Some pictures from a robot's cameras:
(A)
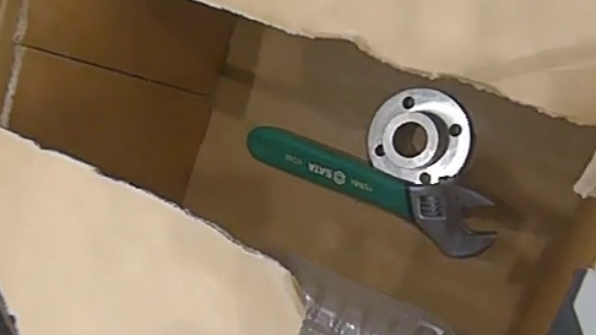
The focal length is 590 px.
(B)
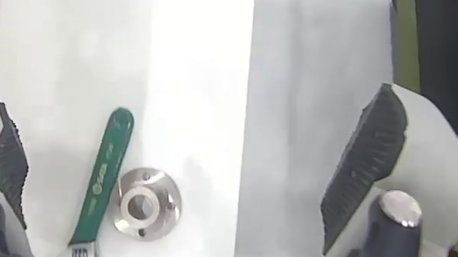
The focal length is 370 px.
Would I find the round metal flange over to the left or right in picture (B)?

left

